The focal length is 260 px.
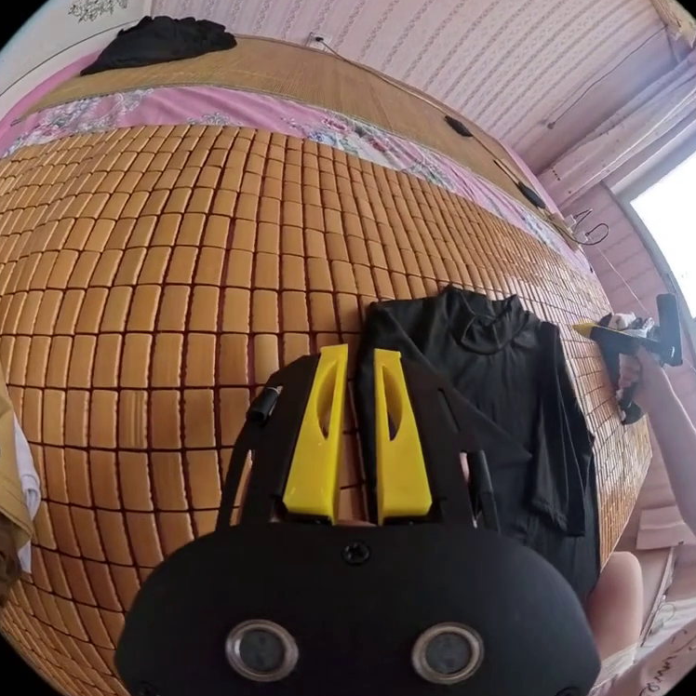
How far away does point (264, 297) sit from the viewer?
21.3 centimetres

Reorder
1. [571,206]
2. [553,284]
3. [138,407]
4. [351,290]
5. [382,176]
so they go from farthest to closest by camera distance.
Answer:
[571,206]
[553,284]
[382,176]
[351,290]
[138,407]

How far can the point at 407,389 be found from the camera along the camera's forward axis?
3.70 inches

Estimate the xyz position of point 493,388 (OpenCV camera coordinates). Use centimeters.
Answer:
(17.7, 5.0, 28.6)

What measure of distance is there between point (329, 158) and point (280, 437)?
40.2cm

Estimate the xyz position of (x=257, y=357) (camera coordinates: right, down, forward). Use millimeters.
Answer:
(-69, 7, 192)

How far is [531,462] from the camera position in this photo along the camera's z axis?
0.879ft

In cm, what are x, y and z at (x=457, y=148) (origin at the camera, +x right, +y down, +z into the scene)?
(33.7, -63.7, 63.8)

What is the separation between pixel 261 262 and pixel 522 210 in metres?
0.856

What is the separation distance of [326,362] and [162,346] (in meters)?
0.141

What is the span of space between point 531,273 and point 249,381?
23.15 inches

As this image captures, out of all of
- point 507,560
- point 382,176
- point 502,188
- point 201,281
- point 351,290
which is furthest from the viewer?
point 502,188

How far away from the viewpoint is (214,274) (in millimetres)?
202

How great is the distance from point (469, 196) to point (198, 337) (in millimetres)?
591

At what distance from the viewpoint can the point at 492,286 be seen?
1.212ft

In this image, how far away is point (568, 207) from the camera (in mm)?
1246

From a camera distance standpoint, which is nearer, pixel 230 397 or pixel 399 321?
pixel 230 397

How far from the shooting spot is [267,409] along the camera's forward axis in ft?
0.284

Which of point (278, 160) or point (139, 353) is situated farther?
point (278, 160)

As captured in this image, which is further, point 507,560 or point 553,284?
point 553,284

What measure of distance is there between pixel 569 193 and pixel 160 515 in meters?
2.236

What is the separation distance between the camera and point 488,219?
0.477 metres

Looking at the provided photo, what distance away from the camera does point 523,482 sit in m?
0.249
